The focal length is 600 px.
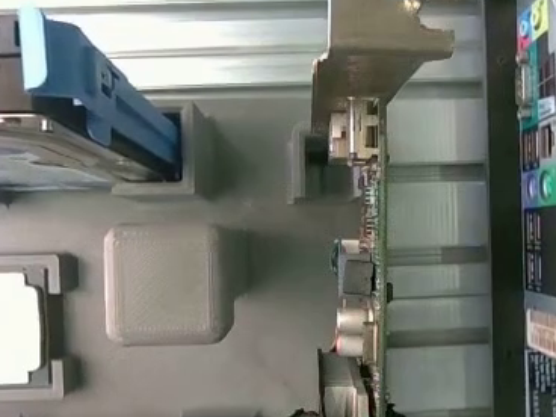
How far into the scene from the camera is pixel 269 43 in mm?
291

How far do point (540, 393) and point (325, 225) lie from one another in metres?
0.13

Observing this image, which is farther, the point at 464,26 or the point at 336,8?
the point at 464,26

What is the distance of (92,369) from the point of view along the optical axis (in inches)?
10.96

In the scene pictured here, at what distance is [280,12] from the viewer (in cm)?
29.1

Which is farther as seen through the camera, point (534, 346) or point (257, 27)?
point (257, 27)

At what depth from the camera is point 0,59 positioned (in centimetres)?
13.4

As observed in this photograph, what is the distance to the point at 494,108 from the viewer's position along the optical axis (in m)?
0.27

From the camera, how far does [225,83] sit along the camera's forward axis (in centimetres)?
29.1

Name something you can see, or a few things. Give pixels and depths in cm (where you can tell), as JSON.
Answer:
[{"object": "gpu", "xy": [372, 215]}, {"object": "grey parts tray", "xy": [262, 191], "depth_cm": 28.2}]

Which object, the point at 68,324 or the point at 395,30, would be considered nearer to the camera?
the point at 395,30

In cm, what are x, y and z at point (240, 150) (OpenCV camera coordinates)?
(-1.7, -2.7, 28.4)

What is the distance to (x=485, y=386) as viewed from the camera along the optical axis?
277mm

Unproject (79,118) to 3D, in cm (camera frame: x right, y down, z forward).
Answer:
(-4.8, -2.1, 15.0)

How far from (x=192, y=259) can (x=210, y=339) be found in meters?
0.02

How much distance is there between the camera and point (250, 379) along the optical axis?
0.908 ft

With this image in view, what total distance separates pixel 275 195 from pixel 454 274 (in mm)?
94

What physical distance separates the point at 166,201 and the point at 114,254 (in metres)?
0.14
